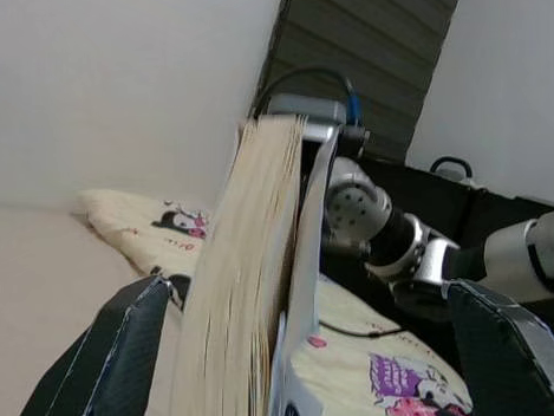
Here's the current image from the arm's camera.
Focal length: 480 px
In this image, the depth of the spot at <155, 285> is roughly 4.0 inches.
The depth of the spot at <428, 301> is 16.4 inches.
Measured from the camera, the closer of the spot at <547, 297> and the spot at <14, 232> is the spot at <547, 297>.
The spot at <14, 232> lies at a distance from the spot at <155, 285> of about 35.8 inches.
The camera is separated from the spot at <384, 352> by 34.2 inches.
